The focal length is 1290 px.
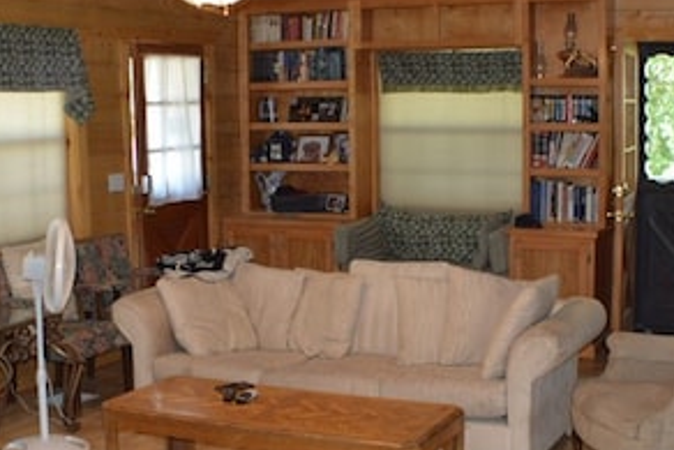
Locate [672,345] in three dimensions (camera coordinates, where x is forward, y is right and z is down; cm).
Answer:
(605, 156, 56)

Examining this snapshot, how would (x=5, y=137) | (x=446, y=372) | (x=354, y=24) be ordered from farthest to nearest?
(x=354, y=24) → (x=5, y=137) → (x=446, y=372)

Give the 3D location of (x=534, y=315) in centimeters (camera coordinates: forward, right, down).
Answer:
(602, 92, 42)

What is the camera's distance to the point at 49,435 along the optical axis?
6660 mm

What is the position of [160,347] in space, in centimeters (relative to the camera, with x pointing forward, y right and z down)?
(654, -90, 63)

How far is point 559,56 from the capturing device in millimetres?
8773

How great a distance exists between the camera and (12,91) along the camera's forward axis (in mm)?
7464

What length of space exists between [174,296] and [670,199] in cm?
409

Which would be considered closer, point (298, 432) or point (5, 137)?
point (298, 432)

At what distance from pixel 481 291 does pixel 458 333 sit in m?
0.24

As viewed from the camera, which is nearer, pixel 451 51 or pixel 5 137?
pixel 5 137

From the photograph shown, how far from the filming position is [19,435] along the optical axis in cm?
677

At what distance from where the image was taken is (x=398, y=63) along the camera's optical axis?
31.4ft

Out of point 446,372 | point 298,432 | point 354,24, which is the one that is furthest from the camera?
point 354,24

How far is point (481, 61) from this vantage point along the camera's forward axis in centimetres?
932

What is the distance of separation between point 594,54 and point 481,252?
1.54m

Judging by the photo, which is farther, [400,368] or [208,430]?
[400,368]

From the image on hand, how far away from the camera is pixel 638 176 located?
30.3 feet

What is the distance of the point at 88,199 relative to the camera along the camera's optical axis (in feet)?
26.7

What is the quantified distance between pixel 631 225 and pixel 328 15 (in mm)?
2622

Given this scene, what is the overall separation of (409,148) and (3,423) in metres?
3.95

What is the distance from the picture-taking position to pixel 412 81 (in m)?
9.55

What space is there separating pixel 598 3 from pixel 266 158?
2683mm
